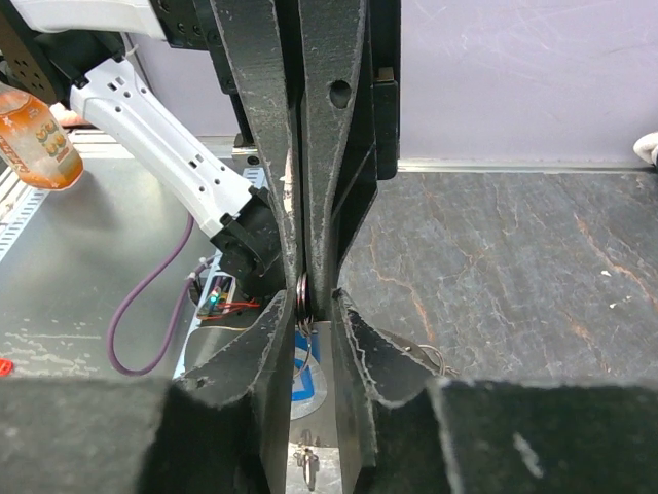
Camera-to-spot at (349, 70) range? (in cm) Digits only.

14.5

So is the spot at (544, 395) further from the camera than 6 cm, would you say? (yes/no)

no

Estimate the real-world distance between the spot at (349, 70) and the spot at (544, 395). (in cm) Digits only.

13.2

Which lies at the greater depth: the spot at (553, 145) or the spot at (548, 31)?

spot at (553, 145)

